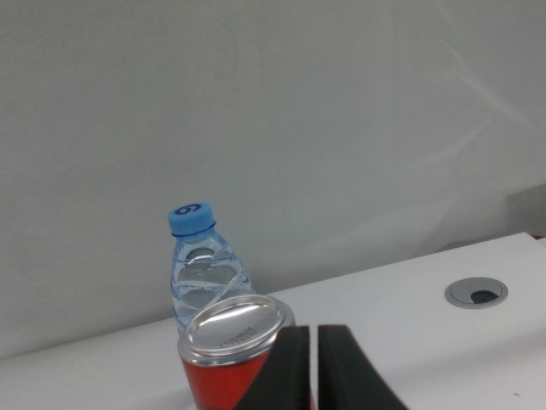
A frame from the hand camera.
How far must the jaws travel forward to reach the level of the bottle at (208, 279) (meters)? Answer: approx. 0.26 m
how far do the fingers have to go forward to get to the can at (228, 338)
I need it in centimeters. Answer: approx. 15 cm
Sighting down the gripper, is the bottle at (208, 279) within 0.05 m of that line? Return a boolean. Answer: false
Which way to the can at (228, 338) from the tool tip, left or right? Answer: left
